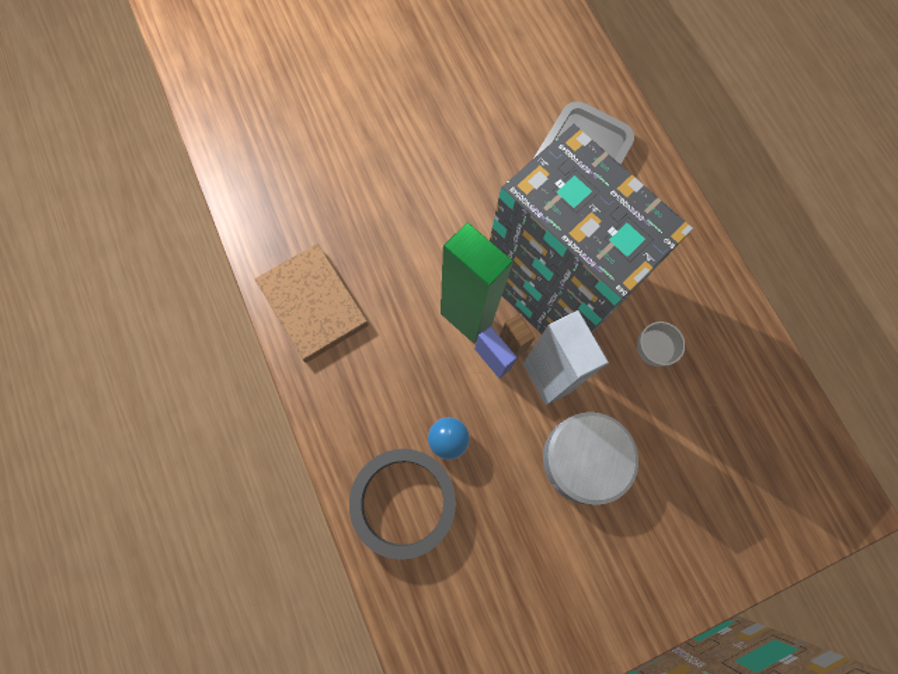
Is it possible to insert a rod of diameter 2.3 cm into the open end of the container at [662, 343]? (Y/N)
Y

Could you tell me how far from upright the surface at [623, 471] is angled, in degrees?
90°

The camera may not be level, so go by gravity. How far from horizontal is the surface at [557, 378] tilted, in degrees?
90°

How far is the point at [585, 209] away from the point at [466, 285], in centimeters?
11.0 cm

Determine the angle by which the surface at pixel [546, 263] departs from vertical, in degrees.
0°

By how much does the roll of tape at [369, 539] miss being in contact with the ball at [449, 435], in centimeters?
0.4 cm

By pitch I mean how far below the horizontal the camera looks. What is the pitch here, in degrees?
75°

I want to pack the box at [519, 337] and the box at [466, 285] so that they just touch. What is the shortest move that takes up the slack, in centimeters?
1.5 cm

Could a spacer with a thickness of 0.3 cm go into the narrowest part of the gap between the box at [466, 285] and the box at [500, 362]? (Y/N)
Y

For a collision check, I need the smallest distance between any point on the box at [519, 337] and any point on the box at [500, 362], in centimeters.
0.8 cm

